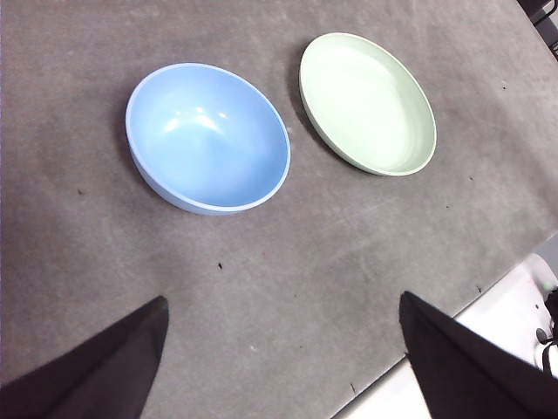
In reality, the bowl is 14 cm wide.
